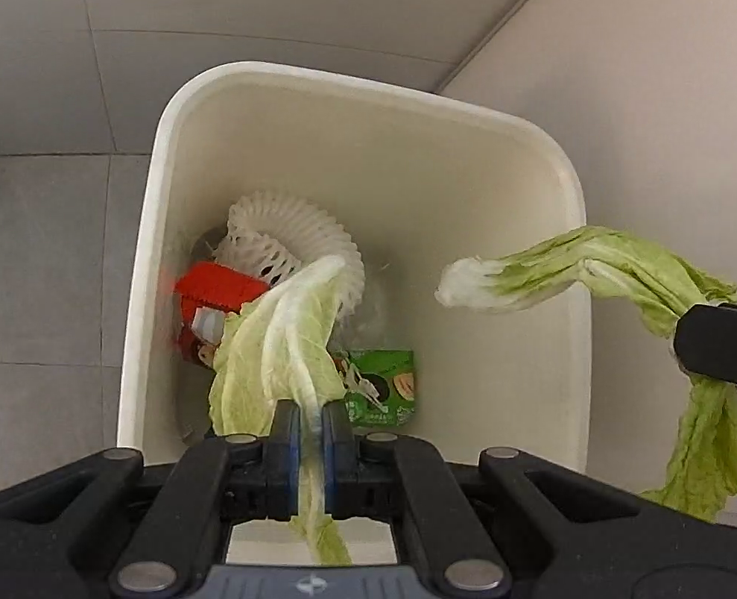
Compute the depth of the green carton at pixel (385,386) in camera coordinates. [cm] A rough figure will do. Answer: 39 cm.
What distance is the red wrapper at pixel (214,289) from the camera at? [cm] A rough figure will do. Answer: 28 cm.
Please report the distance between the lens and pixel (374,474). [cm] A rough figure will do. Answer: 10 cm.
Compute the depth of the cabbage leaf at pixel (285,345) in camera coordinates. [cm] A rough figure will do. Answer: 16 cm.
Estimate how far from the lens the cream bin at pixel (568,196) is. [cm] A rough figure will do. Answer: 26 cm.
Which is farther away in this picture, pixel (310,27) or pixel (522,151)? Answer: Pixel (310,27).
